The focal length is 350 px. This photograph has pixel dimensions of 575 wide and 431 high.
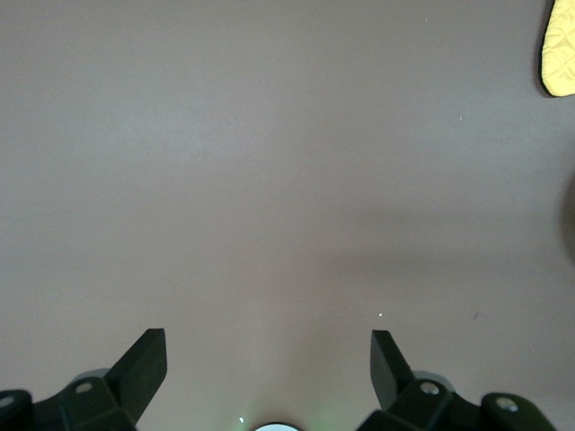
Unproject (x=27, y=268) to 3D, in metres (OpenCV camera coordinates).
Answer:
(-0.516, 0.096, 0.677)

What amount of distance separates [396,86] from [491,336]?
1.704ft

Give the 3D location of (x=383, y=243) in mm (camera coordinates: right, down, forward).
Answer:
(176, 46, 659)

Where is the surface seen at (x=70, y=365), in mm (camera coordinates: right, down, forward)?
(-451, 299, 708)

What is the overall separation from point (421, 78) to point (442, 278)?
37.3cm

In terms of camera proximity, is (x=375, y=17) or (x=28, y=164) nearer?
(x=375, y=17)

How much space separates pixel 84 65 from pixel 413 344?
2.662 ft

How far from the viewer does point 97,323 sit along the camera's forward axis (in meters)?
0.693

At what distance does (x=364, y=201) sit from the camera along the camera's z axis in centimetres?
64.6

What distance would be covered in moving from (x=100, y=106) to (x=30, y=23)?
0.578ft

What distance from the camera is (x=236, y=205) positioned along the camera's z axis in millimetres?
651

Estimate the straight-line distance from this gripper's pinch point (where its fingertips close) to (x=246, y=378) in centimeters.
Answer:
60.9

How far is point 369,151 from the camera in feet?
2.073

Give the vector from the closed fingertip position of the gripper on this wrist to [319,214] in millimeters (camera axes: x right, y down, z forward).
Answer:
(64, -72, 487)

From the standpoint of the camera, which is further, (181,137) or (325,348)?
(325,348)

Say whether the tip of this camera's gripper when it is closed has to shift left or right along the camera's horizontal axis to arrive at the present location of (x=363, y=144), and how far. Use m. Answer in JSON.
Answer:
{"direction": "right", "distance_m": 0.143}

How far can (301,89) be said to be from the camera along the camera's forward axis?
2.022 ft

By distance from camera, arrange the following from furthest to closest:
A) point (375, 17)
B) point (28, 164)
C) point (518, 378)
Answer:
1. point (518, 378)
2. point (28, 164)
3. point (375, 17)

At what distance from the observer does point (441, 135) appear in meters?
0.626

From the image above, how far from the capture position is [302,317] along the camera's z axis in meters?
0.685

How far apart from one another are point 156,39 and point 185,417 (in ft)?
2.428

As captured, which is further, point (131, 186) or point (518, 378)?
point (518, 378)

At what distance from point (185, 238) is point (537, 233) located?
2.191ft

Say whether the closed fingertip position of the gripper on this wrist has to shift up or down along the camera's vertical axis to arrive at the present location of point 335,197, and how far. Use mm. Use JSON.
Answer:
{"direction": "up", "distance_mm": 102}

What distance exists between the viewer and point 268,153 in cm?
63.5

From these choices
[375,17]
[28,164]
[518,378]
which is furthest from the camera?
[518,378]

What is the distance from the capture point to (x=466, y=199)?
0.644 metres
